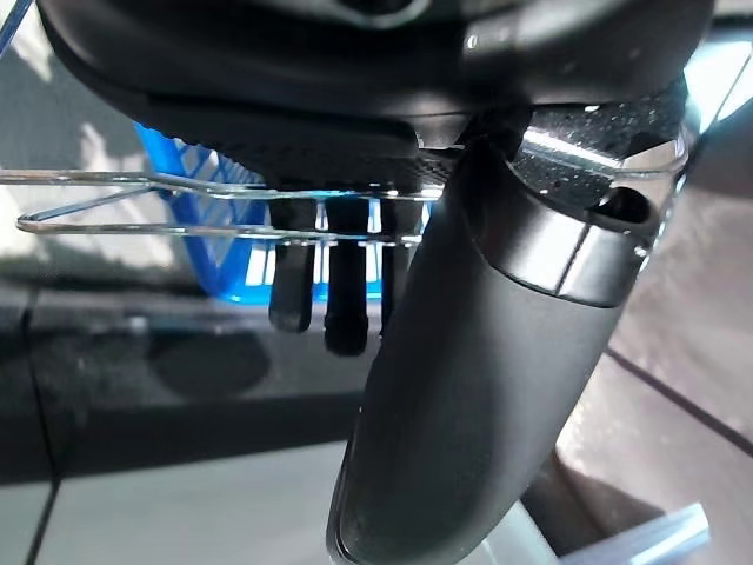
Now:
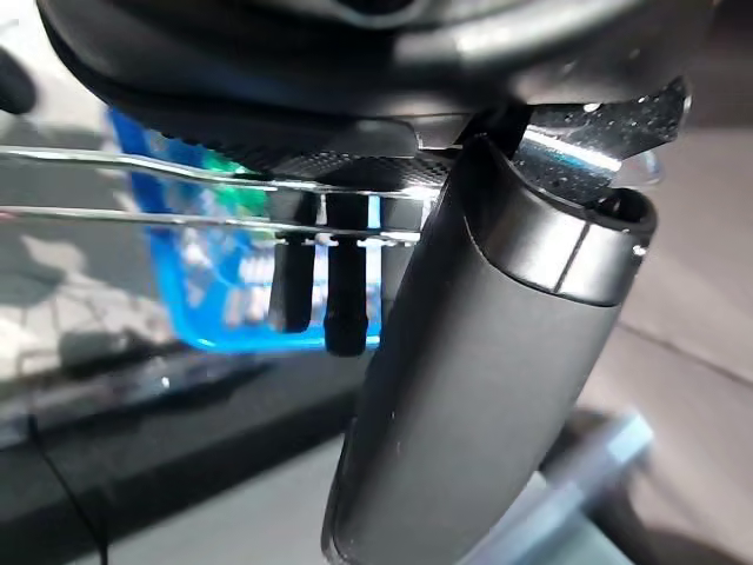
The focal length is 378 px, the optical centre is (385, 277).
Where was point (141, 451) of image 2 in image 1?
[128, 387]
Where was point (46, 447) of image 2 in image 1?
[32, 348]
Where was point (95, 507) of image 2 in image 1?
[60, 433]
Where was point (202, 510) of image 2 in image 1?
[168, 476]
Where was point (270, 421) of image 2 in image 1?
[269, 403]
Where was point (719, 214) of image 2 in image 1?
out of view
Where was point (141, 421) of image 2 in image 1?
[139, 354]
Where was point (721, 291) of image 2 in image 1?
out of view
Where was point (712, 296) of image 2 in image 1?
out of view
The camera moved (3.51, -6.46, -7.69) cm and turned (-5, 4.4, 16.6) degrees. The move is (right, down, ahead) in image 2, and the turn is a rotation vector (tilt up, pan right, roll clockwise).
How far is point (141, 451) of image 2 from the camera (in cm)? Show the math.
In image 1: (128, 387)
Lens distortion: small
With the camera's turn undone = (128, 387) rotated by (5, -4.4, -16.6) degrees = (132, 431)
Parallax in y = 431 − 451 = -20 px
Pixels from centre = 431 − 277 = 154 px
Depth = (focal length × move down − pixels from centre × move ahead) ÷ parallax = (378 × (-6.46) − 154 × (-7.69)) ÷ (-20) = (-2441.88 − (-1184.26)) ÷ (-20) = -1257.62 ÷ (-20) = 62.9 cm
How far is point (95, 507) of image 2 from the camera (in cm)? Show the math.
In image 1: (60, 433)
Lens distortion: small
With the camera's turn undone = (60, 433) rotated by (5, -4.4, -16.6) degrees = (79, 496)
Parallax in x = 79 − 95 = -16 px
Pixels from centre = 79 − 385 = -306 px
Depth = (focal length × move right − pixels from centre × move ahead) ÷ parallax = (378 × 3.51 − (-306) × (-7.69)) ÷ (-16) = (1326.78 − 2353.14) ÷ (-16) = -1026.36 ÷ (-16) = 64.1 cm
